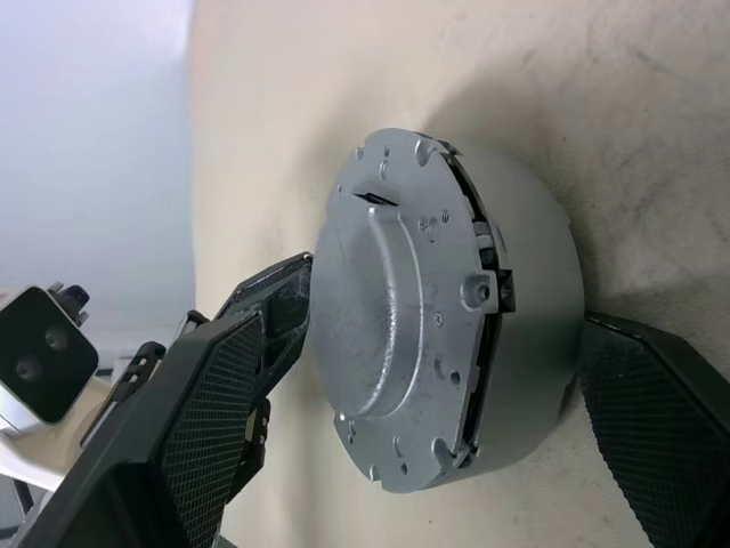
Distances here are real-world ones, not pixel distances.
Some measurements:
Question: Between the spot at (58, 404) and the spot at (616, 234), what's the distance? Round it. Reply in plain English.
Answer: Somewhere around 7 inches.

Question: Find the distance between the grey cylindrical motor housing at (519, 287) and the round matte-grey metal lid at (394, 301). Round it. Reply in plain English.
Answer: My estimate is 1 inch.

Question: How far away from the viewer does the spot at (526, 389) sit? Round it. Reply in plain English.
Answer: I'd estimate 3 inches.

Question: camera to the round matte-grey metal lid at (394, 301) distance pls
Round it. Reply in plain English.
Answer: About 4 inches from the camera.

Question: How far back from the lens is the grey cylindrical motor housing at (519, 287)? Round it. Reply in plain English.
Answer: About 3 inches from the camera.

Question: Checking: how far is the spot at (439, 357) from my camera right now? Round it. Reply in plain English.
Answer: 3 inches from the camera.

